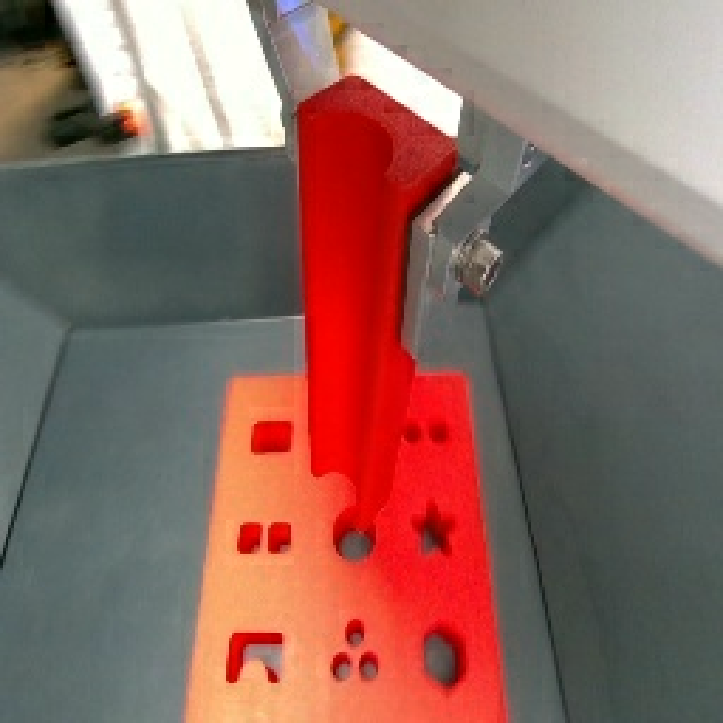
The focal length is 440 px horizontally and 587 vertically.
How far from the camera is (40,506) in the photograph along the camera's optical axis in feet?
1.404

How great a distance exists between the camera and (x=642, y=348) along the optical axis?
36.9cm

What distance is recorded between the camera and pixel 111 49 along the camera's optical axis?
412 millimetres

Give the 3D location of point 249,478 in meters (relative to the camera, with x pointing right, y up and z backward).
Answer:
(-0.090, -0.077, -0.385)

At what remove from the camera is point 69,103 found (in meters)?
0.487

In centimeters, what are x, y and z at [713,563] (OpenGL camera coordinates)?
(24.6, -10.4, -29.9)

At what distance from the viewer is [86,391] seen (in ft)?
1.583

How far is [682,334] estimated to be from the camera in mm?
348

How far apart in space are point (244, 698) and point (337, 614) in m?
0.079

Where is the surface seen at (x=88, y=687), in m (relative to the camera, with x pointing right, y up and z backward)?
(-0.220, -0.204, -0.363)

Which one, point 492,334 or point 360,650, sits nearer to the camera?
point 360,650

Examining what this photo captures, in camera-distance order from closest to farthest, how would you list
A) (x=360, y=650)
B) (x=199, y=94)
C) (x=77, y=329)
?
(x=360, y=650)
(x=199, y=94)
(x=77, y=329)

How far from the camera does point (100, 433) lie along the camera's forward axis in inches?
18.11

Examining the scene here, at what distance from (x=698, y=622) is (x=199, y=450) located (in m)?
0.427

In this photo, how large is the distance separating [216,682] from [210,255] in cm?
30.5

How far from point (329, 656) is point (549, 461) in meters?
0.237

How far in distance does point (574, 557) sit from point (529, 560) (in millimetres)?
42

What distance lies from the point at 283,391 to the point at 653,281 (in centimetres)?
33.4

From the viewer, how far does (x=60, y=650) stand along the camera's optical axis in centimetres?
37.5

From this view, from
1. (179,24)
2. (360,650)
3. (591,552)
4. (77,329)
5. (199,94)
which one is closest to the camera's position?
(360,650)

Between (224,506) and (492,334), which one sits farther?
(492,334)

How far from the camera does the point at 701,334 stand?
1.108 ft

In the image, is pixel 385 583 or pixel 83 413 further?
pixel 83 413
